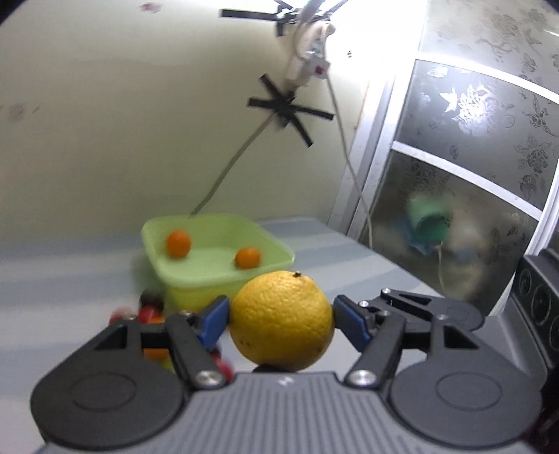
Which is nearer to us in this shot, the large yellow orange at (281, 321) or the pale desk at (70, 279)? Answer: large yellow orange
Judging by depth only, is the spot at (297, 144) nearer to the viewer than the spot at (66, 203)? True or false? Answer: false
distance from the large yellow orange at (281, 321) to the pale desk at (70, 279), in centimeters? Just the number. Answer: 31.5
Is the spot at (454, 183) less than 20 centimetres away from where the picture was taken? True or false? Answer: false
